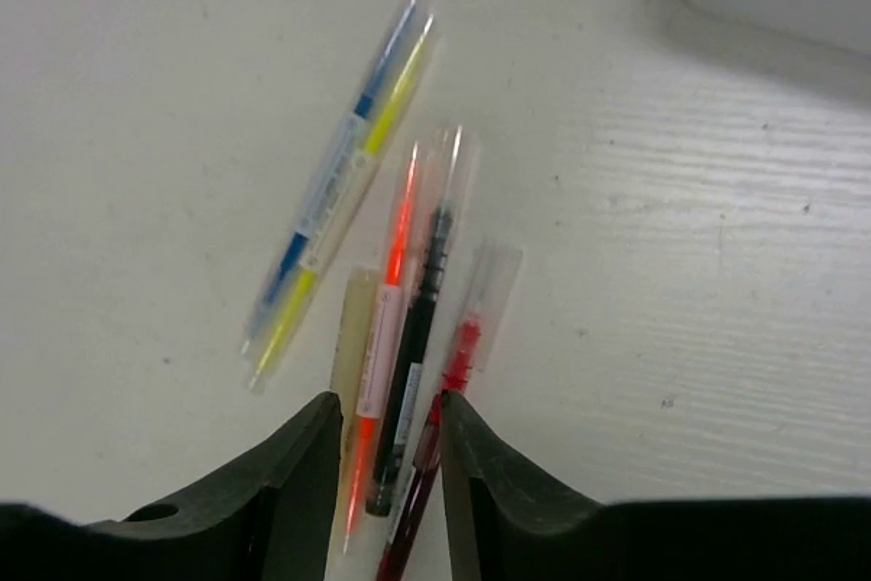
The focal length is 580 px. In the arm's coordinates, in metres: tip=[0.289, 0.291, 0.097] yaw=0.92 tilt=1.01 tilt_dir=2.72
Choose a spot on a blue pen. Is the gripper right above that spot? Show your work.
Blue pen: pixel (351, 132)
Going straight down, the gripper lands at: (453, 397)
Offset right in the image: about -0.033 m
Offset up in the image: about 0.098 m
Image right, in the arm's axes = (cos(yaw), sin(yaw)) = (cos(0.92), sin(0.92)) = (0.606, 0.796)
Image up, in the arm's axes = (-sin(yaw), cos(yaw)) = (-0.796, 0.606)
Move = offset right * image right + offset up * image up = -0.033 * (0.606, 0.796) + 0.098 * (-0.796, 0.606) = (-0.098, 0.033) m
Goal = tip + move = (0.289, 0.291) + (-0.098, 0.033) = (0.191, 0.324) m
Length of the move = sqrt((-0.098)^2 + 0.033^2) = 0.103 m
Lined up (within 0.02 m)? 0.103 >= 0.02, so no
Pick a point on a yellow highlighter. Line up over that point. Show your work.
Yellow highlighter: pixel (325, 244)
Going straight down, the gripper lands at: (453, 397)
Offset right in the image: about -0.046 m
Offset up in the image: about 0.058 m
Image right, in the arm's axes = (cos(yaw), sin(yaw)) = (cos(0.92), sin(0.92)) = (0.606, 0.796)
Image up, in the arm's axes = (-sin(yaw), cos(yaw)) = (-0.796, 0.606)
Move = offset right * image right + offset up * image up = -0.046 * (0.606, 0.796) + 0.058 * (-0.796, 0.606) = (-0.074, -0.001) m
Goal = tip + move = (0.289, 0.291) + (-0.074, -0.001) = (0.215, 0.290) m
Length of the move = sqrt((-0.074)^2 + (-0.001)^2) = 0.074 m
Already lined up (within 0.02 m)? 0.074 >= 0.02, so no
